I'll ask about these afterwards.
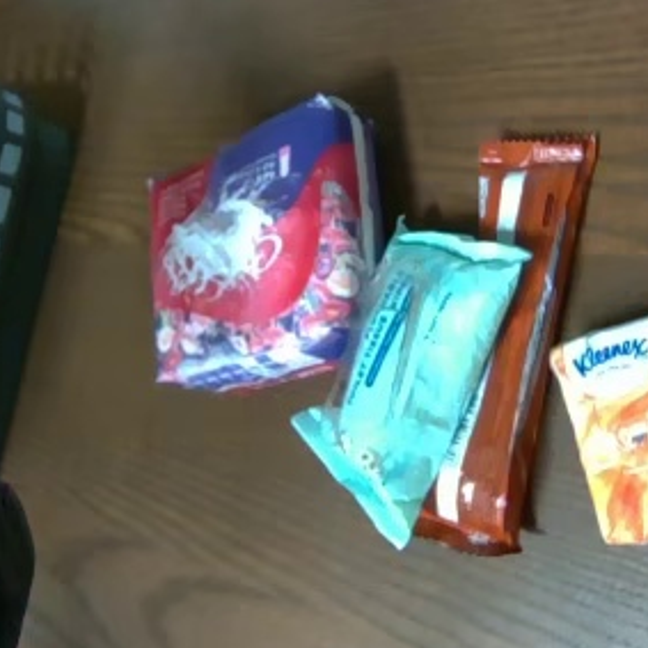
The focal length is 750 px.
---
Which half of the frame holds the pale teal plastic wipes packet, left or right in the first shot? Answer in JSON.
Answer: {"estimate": "right"}
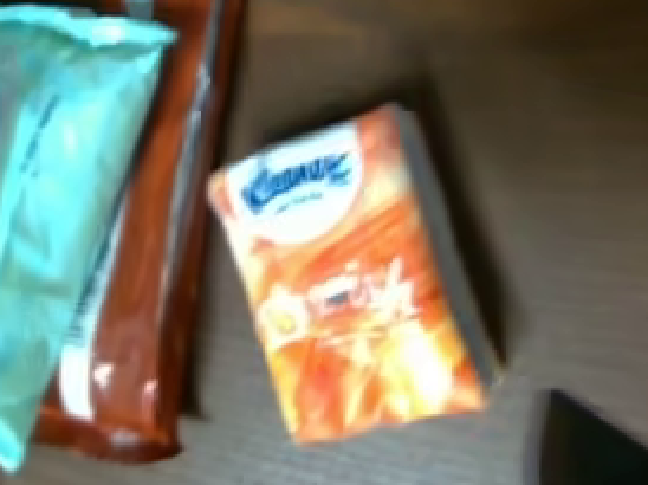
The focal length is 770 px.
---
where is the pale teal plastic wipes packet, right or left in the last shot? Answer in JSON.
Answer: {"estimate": "left"}
